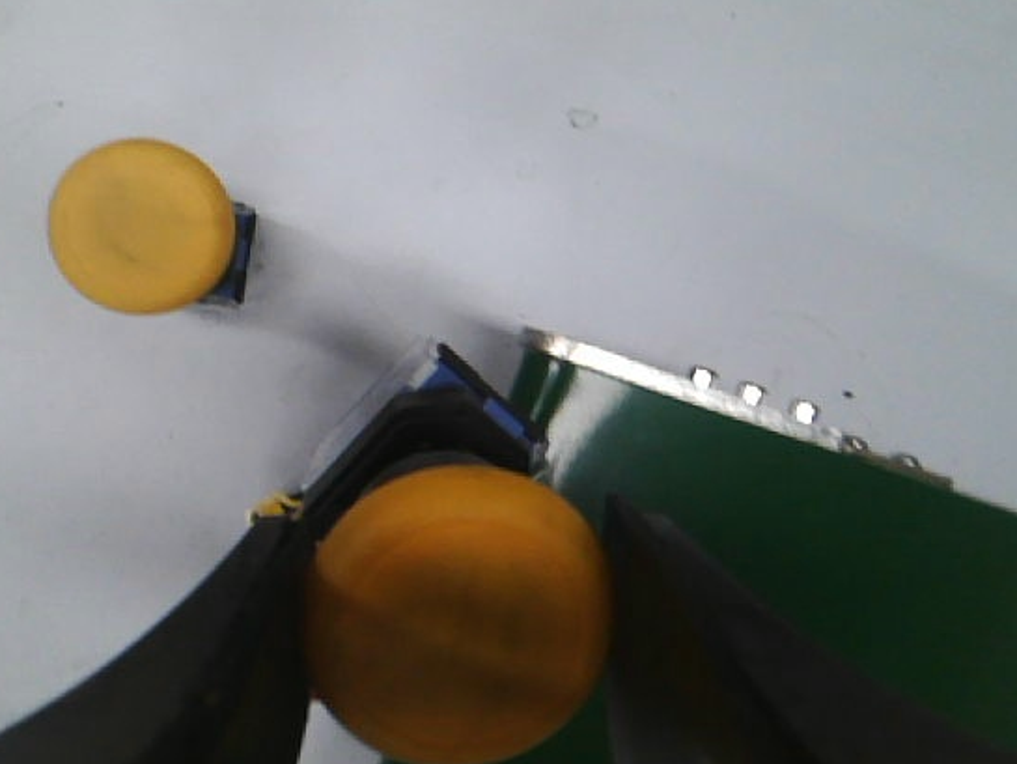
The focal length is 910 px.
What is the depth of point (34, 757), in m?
0.067
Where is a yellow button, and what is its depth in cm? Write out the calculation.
Location: (140, 221)
Edges: (141, 139), (141, 312)
Size in the image = 312 - 139 = 173 px
Physical size ≈ 3.7 cm
Depth = focal length * physical size / size in the image = 910 * 3.7 / 173 = 19.5 cm
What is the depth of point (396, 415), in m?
0.139
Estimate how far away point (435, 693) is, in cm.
11.1
